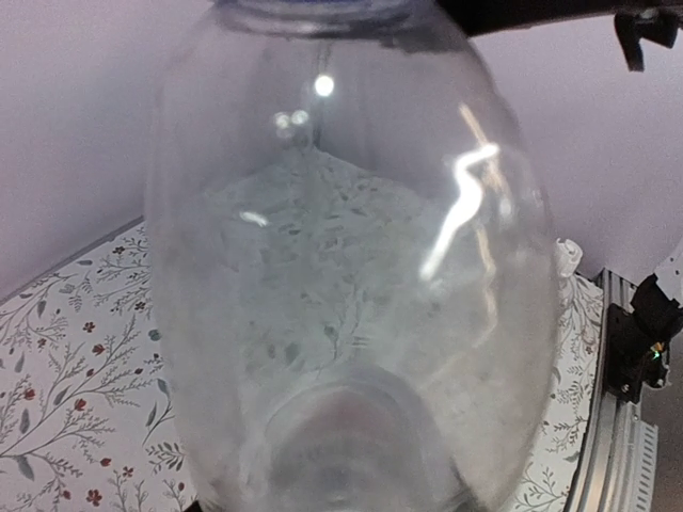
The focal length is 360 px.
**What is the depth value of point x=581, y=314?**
0.498 meters

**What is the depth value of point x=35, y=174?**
0.371 meters

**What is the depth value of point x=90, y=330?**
0.372 meters

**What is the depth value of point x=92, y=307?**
0.397 meters

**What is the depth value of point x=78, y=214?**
0.458 meters

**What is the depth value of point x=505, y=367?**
0.360 meters

